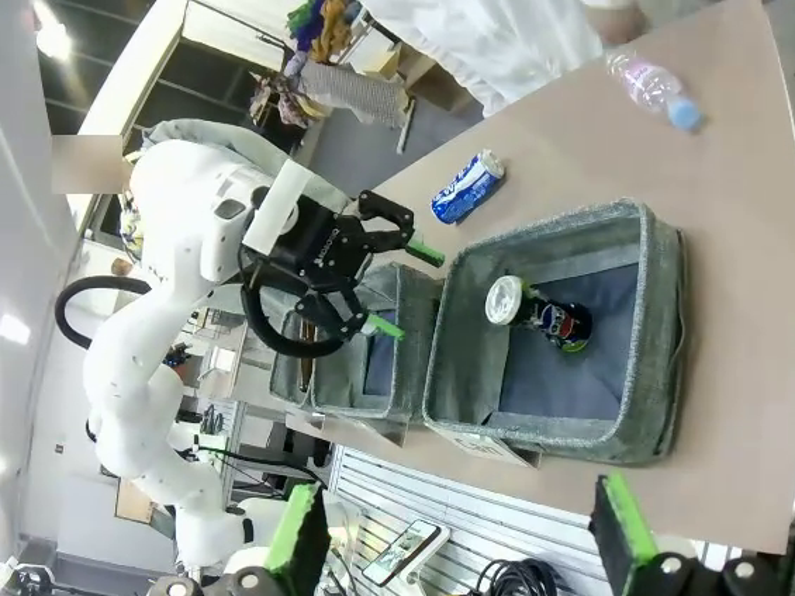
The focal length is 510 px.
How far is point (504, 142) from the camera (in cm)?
75.8
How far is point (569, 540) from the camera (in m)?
0.644
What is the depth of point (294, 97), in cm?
254.8
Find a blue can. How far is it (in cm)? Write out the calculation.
Pixel: (480, 177)
Endpoints: (456, 177), (481, 201)
Apparent size = √((481 − 456)² + (201 − 177)²) = 35 px
True size ≈ 5.4 cm
Distance from the camera = focal length × true size / apparent size = 510 × 5.4 / 35 = 78.7 cm
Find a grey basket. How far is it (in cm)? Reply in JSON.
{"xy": [601, 238], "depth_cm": 50.4}
